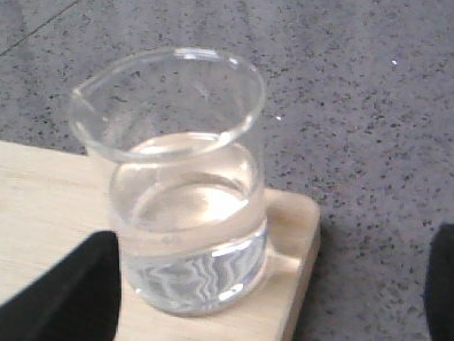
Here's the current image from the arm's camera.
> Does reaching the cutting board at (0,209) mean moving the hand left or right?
Left
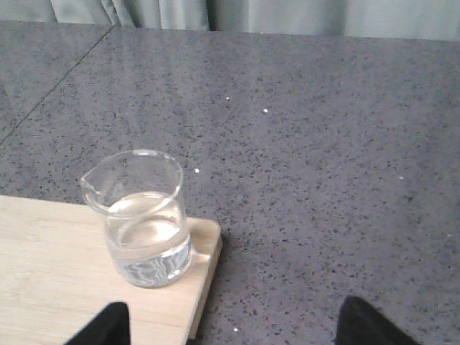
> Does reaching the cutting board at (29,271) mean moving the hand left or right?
Left
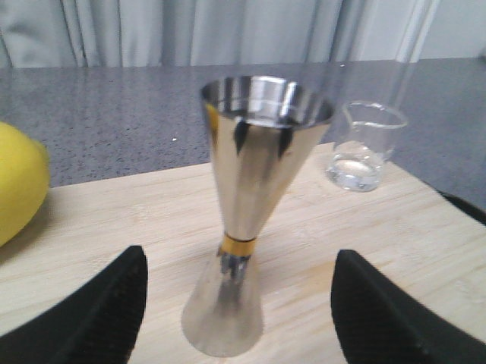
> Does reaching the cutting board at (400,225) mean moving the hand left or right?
Right
